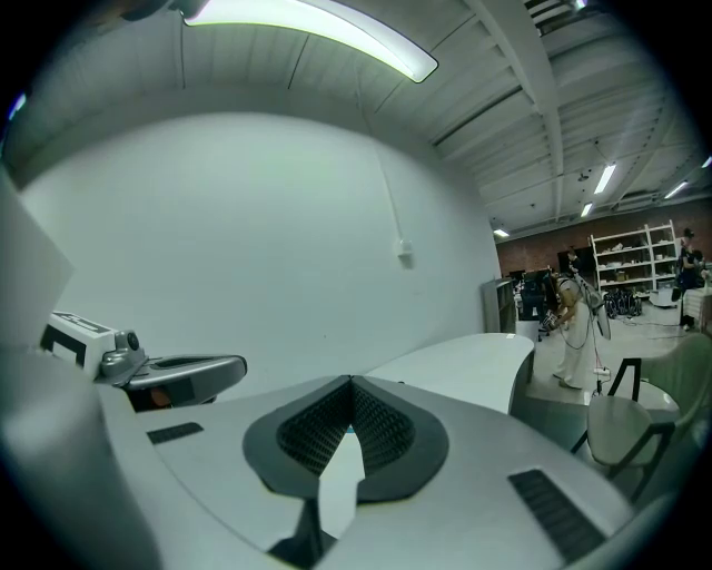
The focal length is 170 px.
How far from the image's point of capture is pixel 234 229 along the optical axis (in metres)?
0.527

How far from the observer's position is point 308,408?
0.229 feet

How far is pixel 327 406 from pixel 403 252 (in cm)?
86.9

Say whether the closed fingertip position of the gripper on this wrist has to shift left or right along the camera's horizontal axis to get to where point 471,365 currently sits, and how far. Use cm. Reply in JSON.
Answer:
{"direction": "right", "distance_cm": 49.7}

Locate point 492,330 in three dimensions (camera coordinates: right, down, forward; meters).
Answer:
(1.339, 0.359, 1.337)

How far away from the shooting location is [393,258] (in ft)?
2.869

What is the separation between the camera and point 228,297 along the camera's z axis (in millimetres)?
508

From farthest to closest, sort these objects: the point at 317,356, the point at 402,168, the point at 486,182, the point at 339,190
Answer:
the point at 486,182 > the point at 402,168 > the point at 339,190 > the point at 317,356

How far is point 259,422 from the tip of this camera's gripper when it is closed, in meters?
0.064

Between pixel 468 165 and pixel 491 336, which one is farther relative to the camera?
pixel 468 165

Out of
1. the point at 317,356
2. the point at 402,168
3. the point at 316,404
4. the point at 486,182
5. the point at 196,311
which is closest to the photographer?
the point at 316,404

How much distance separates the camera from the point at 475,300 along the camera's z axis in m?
1.338

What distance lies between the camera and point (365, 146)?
2.859ft

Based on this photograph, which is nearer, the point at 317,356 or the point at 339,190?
the point at 317,356

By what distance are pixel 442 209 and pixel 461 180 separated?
34.37 inches

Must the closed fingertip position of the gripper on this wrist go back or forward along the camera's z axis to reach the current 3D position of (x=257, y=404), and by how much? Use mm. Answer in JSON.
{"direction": "back", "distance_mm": 46}

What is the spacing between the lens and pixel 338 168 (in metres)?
0.761

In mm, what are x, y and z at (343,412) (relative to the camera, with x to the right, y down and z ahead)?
(-6, 76, 94)

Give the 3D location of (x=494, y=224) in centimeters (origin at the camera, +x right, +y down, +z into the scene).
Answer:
(383.0, -185.6, 360.5)

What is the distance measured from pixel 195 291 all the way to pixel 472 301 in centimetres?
179.2

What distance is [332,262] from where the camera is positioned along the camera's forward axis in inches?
27.85

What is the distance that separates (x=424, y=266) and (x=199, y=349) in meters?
1.166

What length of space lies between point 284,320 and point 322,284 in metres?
0.204

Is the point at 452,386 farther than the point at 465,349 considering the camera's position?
No

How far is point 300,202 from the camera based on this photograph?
0.657 metres

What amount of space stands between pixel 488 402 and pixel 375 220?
0.889 m

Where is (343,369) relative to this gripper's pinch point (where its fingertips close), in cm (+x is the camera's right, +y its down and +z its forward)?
(-3.5, 27.2, 57.8)
